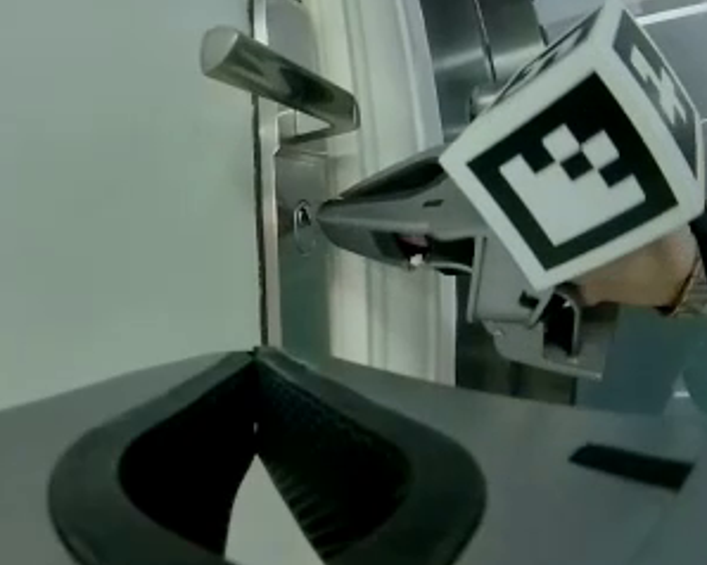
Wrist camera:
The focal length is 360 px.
[request] Tell me how far into the scene the point at (404, 293) sits, measured from the camera. Report lengths in millimetres. Tell me briefly.
[reply] The depth is 340mm.
[request] Looking at this photo, what's the depth of the point at (326, 5)? Report lengths in millimetres. Tell me briefly.
[reply] The camera is 263mm from the point at (326, 5).
[request] Compare the point at (487, 305) with the point at (357, 385): which one is closer to the camera? Tell me briefly.
[reply] That's the point at (357, 385).
[request] Please report the distance between the lens and the point at (20, 395). Report lengths in millimetres. Tell me briefly.
[reply] Roughly 111mm.
